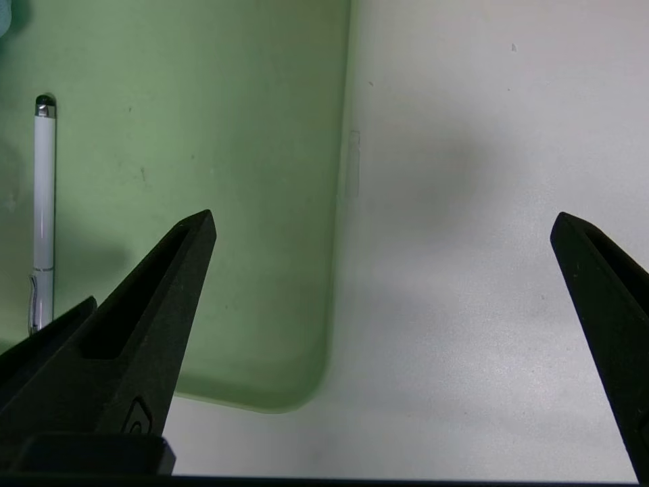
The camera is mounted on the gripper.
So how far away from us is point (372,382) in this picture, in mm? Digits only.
224
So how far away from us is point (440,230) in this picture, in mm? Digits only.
204
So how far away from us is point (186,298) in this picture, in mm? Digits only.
100
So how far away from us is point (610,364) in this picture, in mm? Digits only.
87
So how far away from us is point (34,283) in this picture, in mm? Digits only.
248
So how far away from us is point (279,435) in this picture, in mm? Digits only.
241
